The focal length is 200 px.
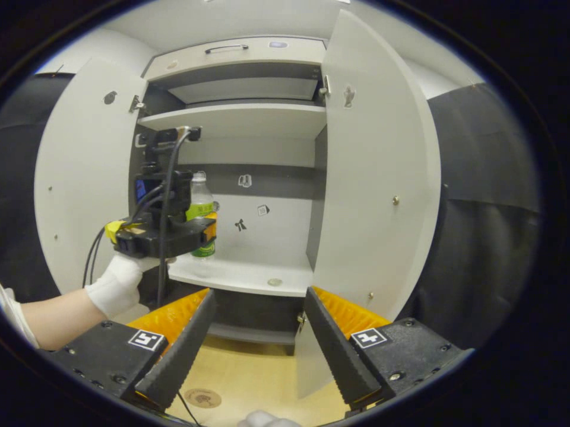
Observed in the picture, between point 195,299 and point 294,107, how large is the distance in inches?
16.78

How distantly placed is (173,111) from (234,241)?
522mm

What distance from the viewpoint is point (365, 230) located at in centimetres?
19.9

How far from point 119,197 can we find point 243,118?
1.277 feet

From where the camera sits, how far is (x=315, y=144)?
606 mm

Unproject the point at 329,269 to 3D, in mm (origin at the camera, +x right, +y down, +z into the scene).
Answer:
(79, 107, 306)

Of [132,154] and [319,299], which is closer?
[319,299]

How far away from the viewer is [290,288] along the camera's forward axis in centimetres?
41.6

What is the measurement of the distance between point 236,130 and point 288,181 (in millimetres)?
257

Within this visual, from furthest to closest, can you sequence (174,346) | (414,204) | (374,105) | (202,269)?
(202,269) → (374,105) → (414,204) → (174,346)

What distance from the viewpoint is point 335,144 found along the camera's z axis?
309 millimetres

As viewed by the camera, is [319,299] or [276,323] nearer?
[319,299]

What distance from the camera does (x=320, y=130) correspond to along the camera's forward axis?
19.67 inches

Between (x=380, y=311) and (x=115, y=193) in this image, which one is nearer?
(x=380, y=311)

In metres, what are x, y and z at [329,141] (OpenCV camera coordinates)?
(0.092, -0.160, 0.347)

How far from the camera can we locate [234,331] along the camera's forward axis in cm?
48.1

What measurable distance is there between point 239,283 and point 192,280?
0.387ft

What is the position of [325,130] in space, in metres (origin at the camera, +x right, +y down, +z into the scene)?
(0.116, -0.247, 0.455)

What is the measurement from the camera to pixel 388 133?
14.2cm

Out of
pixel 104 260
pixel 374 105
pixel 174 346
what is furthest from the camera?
pixel 104 260

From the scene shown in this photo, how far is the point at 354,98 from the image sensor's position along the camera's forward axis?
0.20 meters

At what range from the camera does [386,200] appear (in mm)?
156

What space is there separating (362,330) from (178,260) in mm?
555
